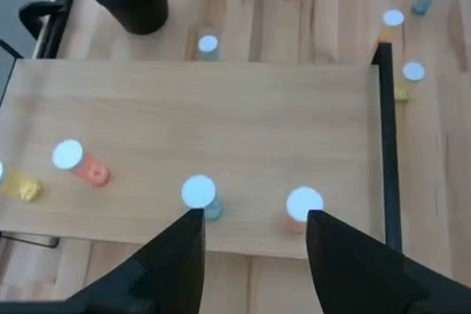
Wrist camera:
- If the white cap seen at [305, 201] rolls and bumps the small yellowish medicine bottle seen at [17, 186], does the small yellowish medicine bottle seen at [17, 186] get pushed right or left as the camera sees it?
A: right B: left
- B
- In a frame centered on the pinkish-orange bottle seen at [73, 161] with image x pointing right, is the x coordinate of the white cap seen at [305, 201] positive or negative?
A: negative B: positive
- B
